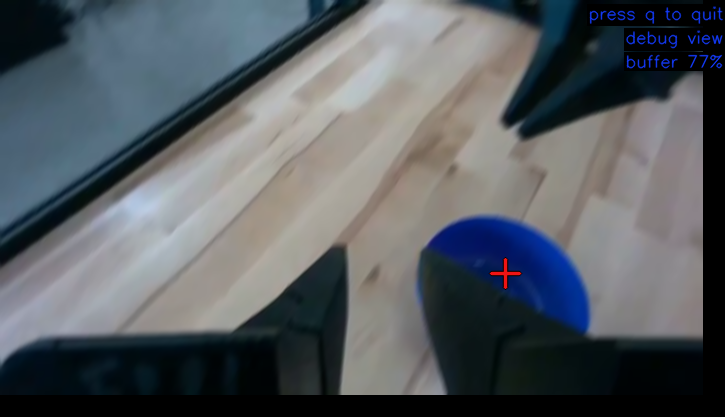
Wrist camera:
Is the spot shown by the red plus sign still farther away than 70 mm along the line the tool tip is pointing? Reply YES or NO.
YES
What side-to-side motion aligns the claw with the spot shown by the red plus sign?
118 mm to the right
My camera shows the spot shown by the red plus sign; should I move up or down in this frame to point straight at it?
down
